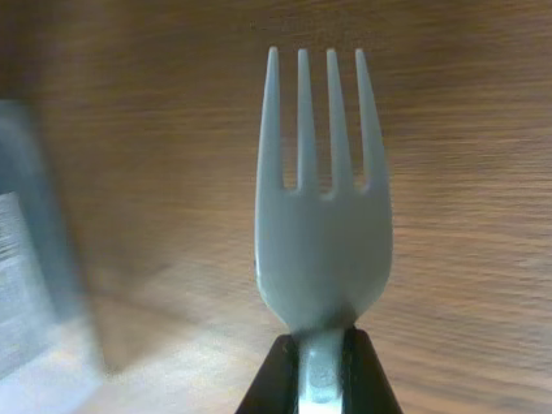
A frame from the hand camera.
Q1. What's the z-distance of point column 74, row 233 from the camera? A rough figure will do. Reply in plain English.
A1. The camera is separated from point column 74, row 233 by 22 cm.

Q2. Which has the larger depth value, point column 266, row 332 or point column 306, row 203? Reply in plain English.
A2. Of the two, point column 266, row 332 and point column 306, row 203, the farther is point column 266, row 332.

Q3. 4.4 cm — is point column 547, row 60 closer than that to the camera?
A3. No.

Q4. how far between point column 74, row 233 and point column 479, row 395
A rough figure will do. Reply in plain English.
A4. Measured point to point, point column 74, row 233 and point column 479, row 395 are 20 cm apart.

